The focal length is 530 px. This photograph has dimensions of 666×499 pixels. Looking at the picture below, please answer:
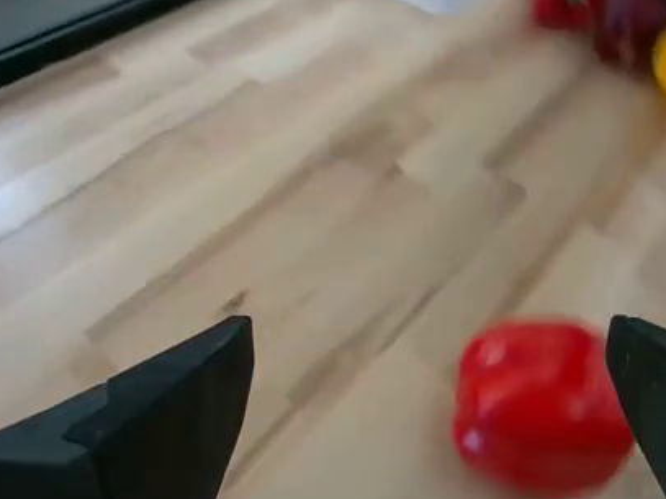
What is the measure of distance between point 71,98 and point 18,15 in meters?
2.039

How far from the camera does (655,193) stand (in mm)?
372

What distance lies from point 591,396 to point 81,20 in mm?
479

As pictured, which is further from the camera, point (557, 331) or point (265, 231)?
point (265, 231)

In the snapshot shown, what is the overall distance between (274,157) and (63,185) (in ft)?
0.464

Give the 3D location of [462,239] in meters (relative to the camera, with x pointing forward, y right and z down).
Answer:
(0.347, 0.087, -0.007)

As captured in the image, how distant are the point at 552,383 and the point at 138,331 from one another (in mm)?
222

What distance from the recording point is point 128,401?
0.072 meters

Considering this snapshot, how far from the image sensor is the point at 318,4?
51.6 centimetres

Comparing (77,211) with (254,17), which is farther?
(254,17)

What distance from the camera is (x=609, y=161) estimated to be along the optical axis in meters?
0.392

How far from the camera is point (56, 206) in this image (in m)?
0.363

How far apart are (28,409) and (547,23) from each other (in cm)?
52.7

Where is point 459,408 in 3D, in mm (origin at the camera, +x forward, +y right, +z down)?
(236, 58, 72)

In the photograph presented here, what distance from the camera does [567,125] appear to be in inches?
16.39

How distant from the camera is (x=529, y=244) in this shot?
1.128 feet

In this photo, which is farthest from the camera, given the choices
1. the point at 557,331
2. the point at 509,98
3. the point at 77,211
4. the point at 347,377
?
the point at 509,98

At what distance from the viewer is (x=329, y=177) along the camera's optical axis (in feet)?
1.243

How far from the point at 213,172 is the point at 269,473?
209mm

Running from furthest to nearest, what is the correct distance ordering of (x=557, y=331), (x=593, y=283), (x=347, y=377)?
(x=593, y=283) → (x=347, y=377) → (x=557, y=331)

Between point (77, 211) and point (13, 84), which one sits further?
point (13, 84)

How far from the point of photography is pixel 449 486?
25.6 cm

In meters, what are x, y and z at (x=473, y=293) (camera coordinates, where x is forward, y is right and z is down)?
(0.321, 0.088, 0.027)
